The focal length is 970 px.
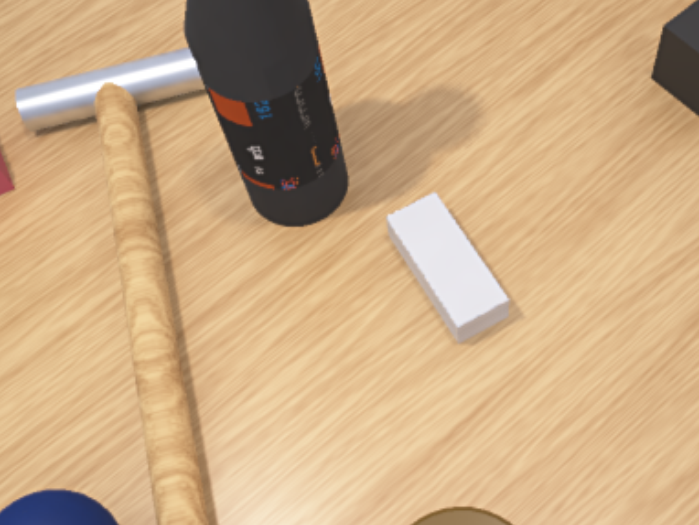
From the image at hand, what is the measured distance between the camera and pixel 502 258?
21.49 inches

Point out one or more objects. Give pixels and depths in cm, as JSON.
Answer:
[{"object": "hammer", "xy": [141, 282], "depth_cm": 53.8}]

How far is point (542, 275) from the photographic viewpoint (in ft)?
1.764

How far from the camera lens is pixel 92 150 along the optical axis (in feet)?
2.026

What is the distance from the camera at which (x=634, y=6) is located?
0.622m
